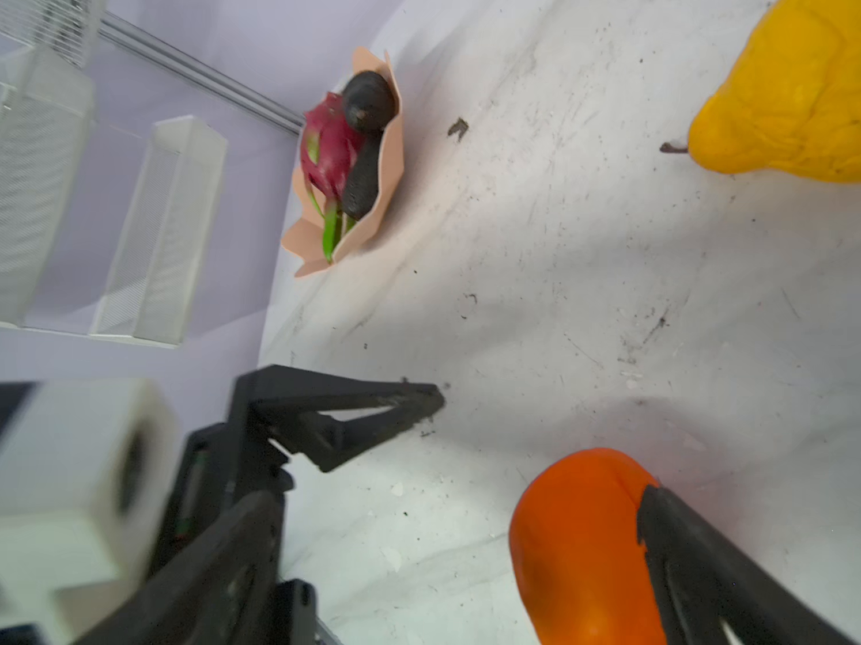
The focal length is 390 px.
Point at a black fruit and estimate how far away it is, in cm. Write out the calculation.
Pixel: (369, 99)
Endpoints: (344, 105), (393, 98)
Size in the image = √((393 − 344)² + (105 − 98)²) = 49 px
Actual size ≈ 4.9 cm
Distance = focal length × actual size ÷ size in the image = 390 × 4.9 ÷ 49 = 39.0 cm
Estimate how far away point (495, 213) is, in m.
0.307
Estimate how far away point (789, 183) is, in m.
0.169
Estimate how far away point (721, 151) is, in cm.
16.9
